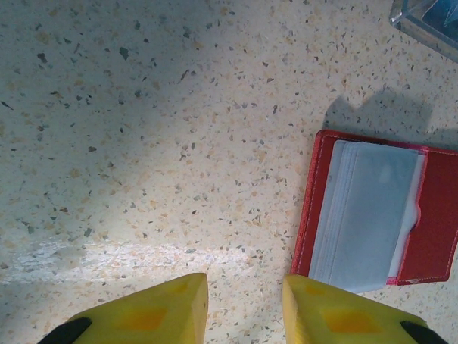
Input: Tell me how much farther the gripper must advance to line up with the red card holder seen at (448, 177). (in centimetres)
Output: Approximately 13 centimetres.
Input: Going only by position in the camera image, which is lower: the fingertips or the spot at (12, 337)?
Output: The spot at (12, 337).
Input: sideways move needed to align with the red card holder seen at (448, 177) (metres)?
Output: Right by 0.15 metres.
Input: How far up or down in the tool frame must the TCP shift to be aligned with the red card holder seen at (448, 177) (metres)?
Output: Down by 0.02 metres.
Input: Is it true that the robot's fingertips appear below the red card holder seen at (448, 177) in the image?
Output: Yes.
